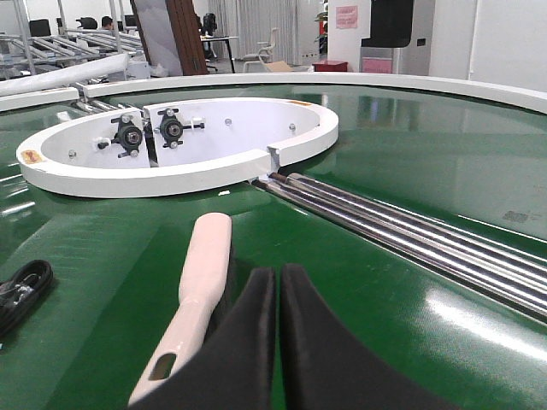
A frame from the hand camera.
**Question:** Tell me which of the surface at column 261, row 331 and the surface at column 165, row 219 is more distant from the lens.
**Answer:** the surface at column 165, row 219

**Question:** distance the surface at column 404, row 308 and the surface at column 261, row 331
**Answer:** 12.9 in

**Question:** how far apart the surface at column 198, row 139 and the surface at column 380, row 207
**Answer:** 27.8 in

